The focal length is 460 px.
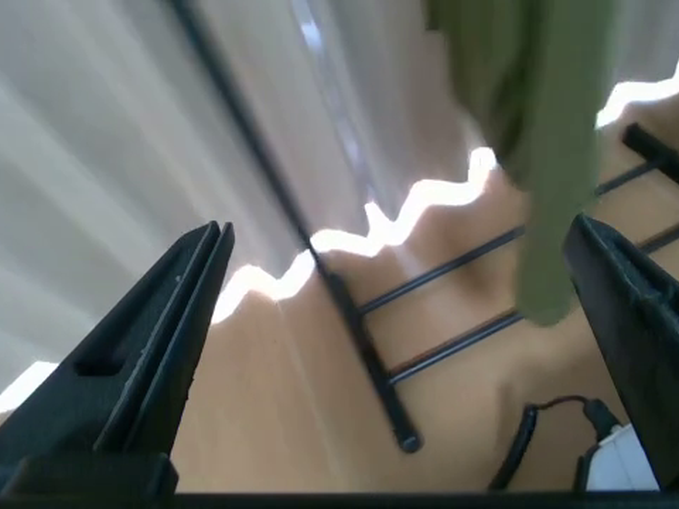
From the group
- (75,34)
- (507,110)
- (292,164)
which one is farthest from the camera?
(292,164)

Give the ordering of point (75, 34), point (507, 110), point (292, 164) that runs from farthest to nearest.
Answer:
1. point (292, 164)
2. point (75, 34)
3. point (507, 110)

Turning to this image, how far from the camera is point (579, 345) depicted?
29.69 inches

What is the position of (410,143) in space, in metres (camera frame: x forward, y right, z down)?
(0.827, 0.129, -0.202)

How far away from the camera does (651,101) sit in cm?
97.4

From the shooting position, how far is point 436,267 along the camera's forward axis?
911mm

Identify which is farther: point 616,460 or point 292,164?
point 292,164

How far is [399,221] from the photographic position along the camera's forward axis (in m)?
0.989

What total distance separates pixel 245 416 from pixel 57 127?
21.99 inches

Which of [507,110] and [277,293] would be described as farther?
[277,293]

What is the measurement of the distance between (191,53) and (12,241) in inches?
15.14

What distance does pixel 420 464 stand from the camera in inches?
28.40

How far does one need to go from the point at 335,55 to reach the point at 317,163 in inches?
7.01

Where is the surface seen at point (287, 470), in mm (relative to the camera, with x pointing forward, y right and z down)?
(777, -87, 363)

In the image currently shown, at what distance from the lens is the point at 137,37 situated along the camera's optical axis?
55.5 cm

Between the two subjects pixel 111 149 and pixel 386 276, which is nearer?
pixel 111 149

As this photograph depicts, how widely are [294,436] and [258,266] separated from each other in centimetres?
32.2

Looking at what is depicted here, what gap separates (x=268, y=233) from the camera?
848mm

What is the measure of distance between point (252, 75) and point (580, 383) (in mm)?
686

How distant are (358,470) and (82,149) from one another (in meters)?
0.625

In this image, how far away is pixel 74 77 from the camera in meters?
0.555

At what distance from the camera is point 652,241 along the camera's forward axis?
81.2cm

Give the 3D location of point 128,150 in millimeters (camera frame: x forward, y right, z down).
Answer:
(642, -290, -143)
